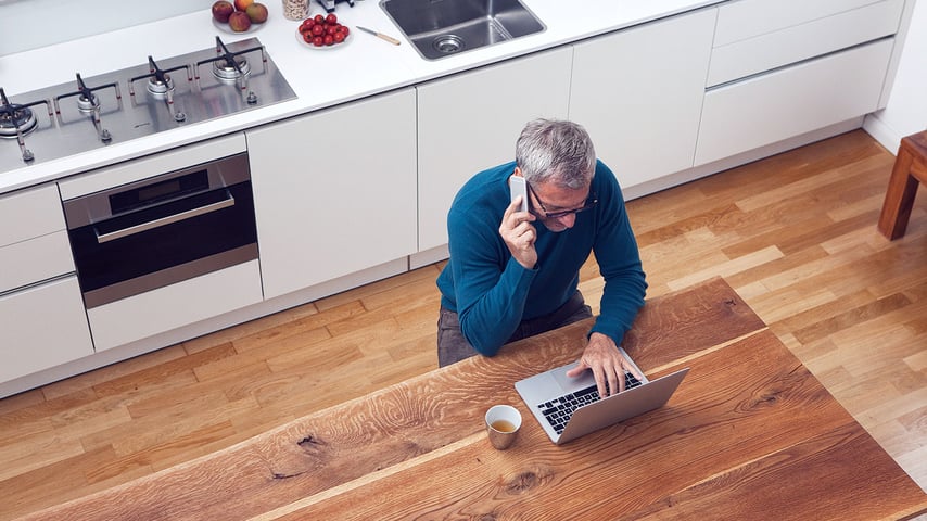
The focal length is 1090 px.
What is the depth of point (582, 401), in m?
2.463
